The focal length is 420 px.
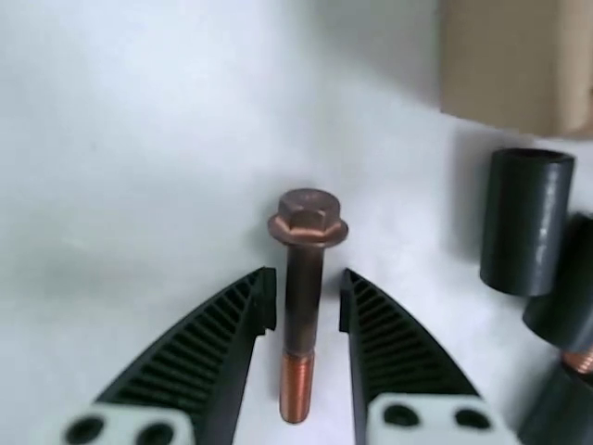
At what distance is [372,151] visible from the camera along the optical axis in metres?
0.111

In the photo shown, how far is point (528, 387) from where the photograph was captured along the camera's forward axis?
5.27 inches

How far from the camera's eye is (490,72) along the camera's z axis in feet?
0.245

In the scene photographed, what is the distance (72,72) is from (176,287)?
0.064m

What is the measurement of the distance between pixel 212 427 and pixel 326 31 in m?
0.092

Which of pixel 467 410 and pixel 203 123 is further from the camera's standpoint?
pixel 203 123

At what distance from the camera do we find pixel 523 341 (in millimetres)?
129

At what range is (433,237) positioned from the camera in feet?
0.389

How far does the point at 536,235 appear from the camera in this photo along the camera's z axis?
99 mm

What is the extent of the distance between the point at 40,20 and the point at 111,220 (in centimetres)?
5.3

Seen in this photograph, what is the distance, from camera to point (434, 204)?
0.379 ft

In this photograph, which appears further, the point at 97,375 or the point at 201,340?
the point at 97,375

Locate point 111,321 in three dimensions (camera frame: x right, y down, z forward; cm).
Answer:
(-5.7, 3.1, 12.9)

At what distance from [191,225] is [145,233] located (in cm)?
1.4

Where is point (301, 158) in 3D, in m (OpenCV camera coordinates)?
(0.001, -0.017, 0.112)

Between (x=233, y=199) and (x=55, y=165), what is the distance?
49 mm

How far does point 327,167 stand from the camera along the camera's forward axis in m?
0.113

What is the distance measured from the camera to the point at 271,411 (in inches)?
5.47

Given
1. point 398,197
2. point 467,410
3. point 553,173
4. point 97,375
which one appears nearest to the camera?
point 467,410

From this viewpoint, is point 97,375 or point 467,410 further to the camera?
point 97,375

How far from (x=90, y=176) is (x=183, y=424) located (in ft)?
0.242

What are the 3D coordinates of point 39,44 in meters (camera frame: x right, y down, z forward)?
(-0.065, -0.044, 0.105)

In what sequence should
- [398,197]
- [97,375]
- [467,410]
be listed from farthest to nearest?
[97,375] > [398,197] > [467,410]
